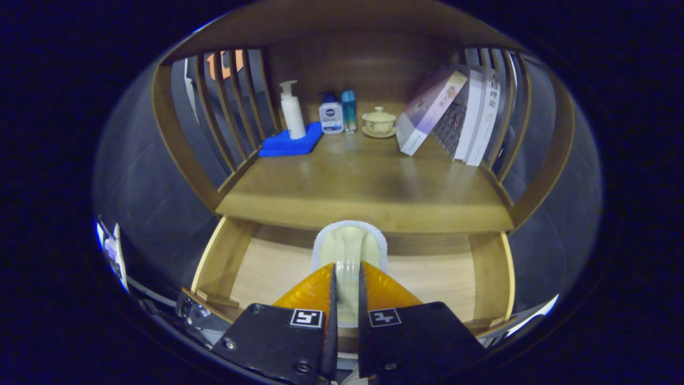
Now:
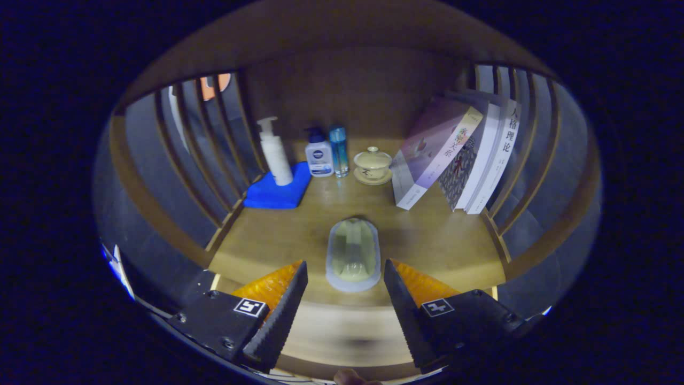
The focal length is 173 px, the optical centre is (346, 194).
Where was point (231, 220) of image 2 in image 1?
[245, 166]
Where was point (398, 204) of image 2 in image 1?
[402, 149]
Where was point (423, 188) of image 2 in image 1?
[423, 134]
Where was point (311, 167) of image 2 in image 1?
[323, 124]
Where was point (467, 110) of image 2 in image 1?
[453, 73]
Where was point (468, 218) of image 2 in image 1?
[468, 169]
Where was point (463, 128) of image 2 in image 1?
[452, 85]
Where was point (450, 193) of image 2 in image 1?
[449, 146]
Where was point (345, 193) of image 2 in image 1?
[353, 145]
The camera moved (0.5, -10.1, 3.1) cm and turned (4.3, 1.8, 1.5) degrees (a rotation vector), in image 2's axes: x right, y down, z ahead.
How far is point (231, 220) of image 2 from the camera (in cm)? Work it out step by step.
Match in image 1: (245, 166)
Lens distortion: too large to triangulate
Depth by eye ≈ 30.1 cm
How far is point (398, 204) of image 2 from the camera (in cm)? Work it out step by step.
Match in image 1: (402, 149)
Lens distortion: too large to triangulate
Depth by eye ≈ 30.8 cm
